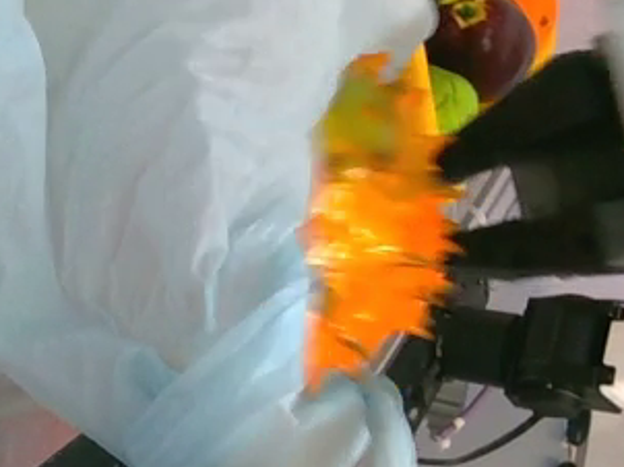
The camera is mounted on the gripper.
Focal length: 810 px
How much distance separates the camera from the point at (455,327)?
=> 68.0 centimetres
Depth estimate for the point at (455,67), please.
=> 56.1 centimetres
How far from the camera would you say the point at (622,426) is?
=> 122.6 centimetres
Which one is more in the foreground, the point at (612,439) or the point at (618,34)?
=> the point at (618,34)
How far is the point at (622,344) to the point at (622,426)?
=> 70.6 centimetres
How far is the point at (575,406) from me, looking through this camera?
=> 61.2 centimetres
From this vantage point, how far off is the point at (622,344)?
=> 59.1 centimetres
